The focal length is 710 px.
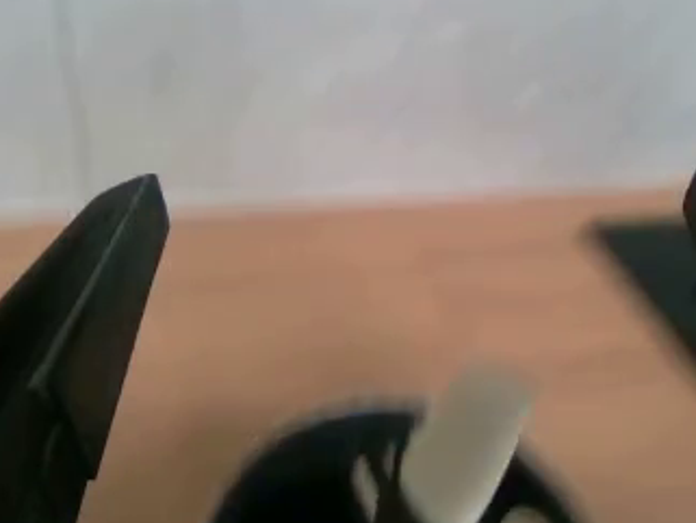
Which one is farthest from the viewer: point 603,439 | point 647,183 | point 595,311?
point 647,183

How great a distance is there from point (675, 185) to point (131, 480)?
715 millimetres

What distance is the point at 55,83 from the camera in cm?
63.5

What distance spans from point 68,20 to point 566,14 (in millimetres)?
476

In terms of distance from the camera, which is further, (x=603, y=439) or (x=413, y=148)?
(x=413, y=148)

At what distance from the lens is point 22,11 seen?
0.587m

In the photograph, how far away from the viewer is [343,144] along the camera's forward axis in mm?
745

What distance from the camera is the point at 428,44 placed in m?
0.690

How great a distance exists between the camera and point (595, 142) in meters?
0.830

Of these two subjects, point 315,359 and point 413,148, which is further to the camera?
point 413,148

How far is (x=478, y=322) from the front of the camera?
63.7cm

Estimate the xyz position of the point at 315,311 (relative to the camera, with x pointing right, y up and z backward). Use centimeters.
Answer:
(-2.8, -4.3, -61.5)

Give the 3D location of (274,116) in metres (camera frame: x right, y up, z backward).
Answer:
(-0.074, 0.146, -0.707)

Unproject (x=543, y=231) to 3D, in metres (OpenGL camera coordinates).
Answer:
(0.214, 0.033, -0.769)

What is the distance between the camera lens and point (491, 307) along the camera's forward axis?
0.656 metres

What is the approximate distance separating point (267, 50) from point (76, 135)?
19.9 centimetres

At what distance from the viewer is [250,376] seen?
54.8 centimetres

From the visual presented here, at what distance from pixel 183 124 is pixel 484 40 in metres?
0.313

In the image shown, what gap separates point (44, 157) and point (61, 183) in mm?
32

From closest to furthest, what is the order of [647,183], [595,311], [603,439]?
[603,439] → [595,311] → [647,183]

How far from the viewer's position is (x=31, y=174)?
27.25 inches

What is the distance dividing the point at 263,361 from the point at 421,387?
0.417ft

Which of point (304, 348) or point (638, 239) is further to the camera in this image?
point (638, 239)
